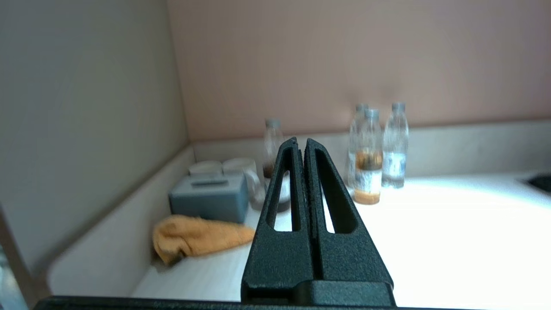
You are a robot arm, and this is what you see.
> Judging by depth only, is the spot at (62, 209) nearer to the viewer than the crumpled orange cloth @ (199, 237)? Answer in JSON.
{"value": true}
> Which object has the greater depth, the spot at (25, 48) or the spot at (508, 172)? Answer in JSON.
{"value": "spot at (508, 172)"}
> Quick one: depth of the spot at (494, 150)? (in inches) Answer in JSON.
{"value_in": 31.0}
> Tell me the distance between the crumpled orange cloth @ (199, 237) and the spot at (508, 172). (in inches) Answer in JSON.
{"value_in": 34.4}
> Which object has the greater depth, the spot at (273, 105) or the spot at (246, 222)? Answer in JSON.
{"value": "spot at (273, 105)"}
